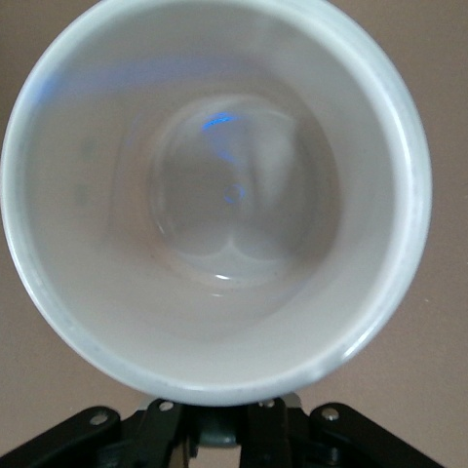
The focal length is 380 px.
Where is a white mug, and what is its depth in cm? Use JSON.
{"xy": [214, 182], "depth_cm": 16.7}
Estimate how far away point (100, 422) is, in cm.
10.7
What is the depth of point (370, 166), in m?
0.105
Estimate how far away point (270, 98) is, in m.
0.156
